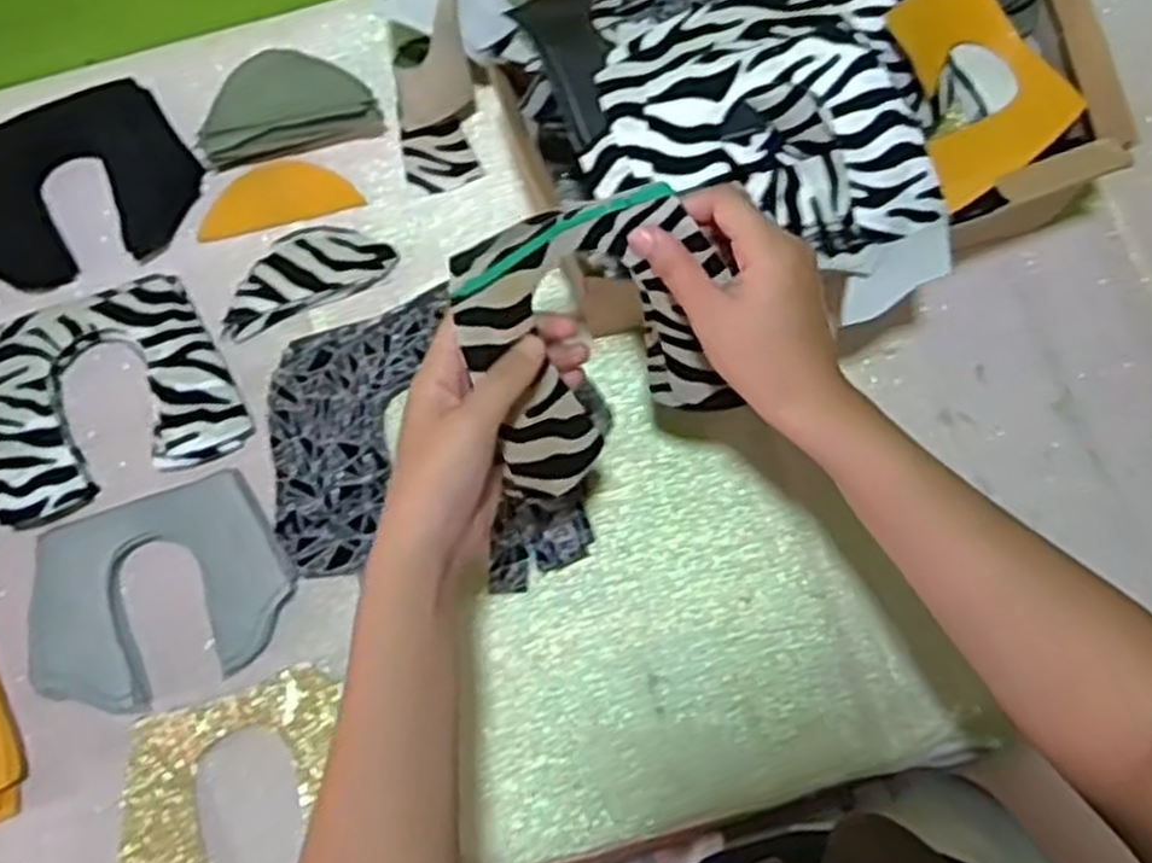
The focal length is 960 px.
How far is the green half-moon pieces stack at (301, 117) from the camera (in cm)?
67.7
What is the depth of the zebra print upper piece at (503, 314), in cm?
46.4
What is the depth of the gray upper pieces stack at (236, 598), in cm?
58.1
